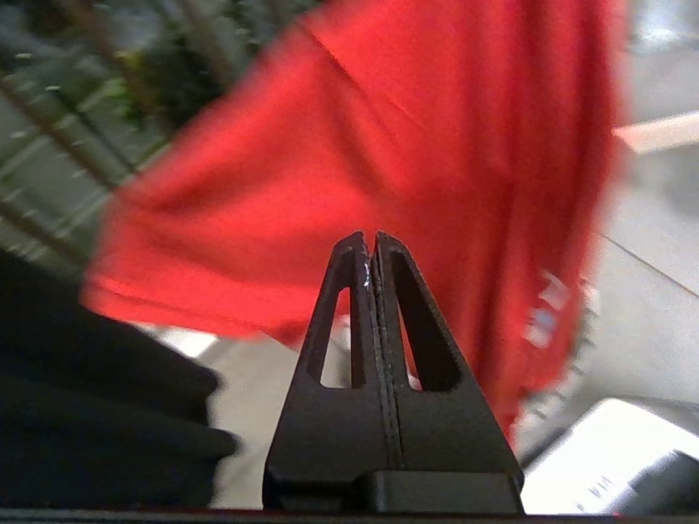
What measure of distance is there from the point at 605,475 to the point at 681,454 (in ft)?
0.353

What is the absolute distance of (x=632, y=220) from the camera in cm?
111.1

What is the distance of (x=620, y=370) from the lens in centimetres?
96.6

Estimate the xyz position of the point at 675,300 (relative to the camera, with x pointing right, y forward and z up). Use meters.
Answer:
(0.675, 1.011, -0.081)

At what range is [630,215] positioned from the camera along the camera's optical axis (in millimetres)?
1115

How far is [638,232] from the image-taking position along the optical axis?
109.3 cm

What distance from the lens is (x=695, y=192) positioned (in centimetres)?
110.9

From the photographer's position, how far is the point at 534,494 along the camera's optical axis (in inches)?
27.08

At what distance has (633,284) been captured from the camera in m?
1.042

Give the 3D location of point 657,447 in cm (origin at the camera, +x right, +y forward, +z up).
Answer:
(43.6, 68.7, -26.3)

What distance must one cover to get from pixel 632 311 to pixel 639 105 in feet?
1.866

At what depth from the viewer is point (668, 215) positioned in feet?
3.600

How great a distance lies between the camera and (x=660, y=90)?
125.4cm

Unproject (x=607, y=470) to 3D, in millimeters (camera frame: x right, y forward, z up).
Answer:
(366, 684, -296)
